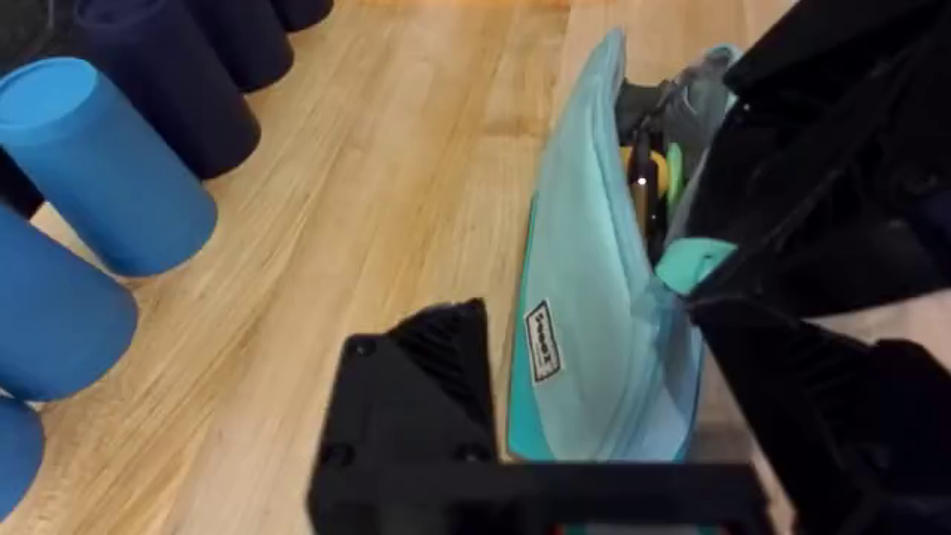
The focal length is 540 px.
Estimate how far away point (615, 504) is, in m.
0.10
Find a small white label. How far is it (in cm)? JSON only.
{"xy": [543, 347], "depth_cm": 22.9}
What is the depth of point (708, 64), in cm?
28.9
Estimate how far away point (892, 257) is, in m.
0.10
